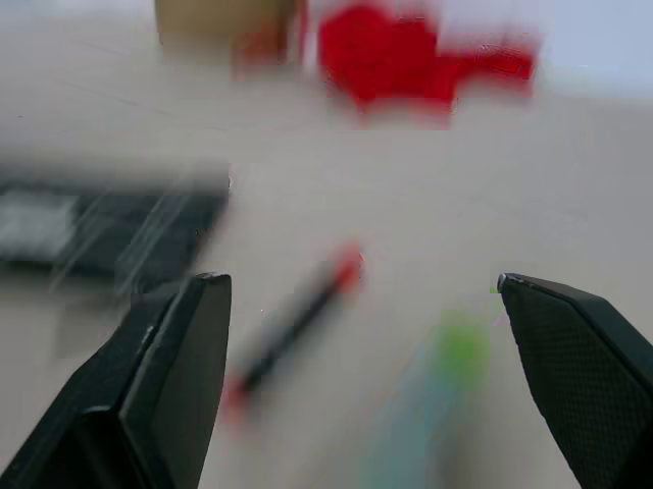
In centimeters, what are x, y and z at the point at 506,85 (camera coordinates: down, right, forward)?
(-21.6, 25.5, 54.5)

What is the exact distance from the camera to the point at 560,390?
7.6 centimetres

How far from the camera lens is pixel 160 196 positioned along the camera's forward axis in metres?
0.288

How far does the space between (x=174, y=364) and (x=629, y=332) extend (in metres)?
0.074

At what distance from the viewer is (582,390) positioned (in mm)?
70

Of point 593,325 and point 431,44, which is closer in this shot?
point 593,325

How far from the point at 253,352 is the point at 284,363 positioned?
0.054 feet

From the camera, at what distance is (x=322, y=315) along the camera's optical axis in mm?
219

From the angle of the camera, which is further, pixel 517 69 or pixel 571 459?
pixel 517 69

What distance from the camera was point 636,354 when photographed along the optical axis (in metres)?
0.061

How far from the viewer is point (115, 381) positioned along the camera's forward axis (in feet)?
0.184

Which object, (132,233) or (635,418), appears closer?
(635,418)

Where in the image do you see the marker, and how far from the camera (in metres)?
(297,326), 0.213 metres

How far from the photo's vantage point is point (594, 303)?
2.89 inches

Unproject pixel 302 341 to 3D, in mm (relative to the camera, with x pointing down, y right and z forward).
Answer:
(50, -9, 205)

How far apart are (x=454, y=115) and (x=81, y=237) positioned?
39.3 cm

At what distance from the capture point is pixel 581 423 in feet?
0.230
